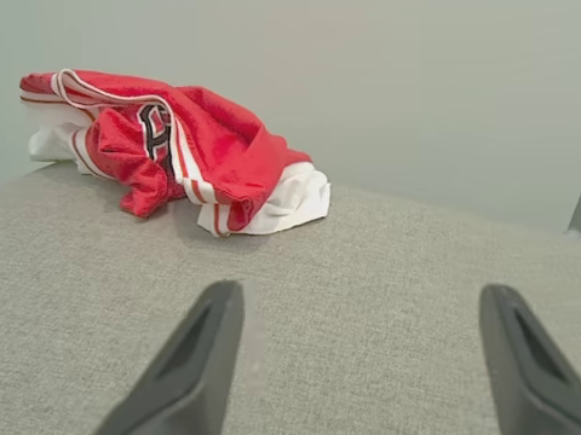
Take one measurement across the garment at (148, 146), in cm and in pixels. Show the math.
Actual size ≈ 22.4 cm
Endpoints: (41, 122), (329, 189)
Size in pixels = √((329 − 41)² + (189 − 122)²) = 296 px
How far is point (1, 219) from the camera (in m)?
0.38
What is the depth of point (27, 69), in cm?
80.4
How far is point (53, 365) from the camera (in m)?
0.27
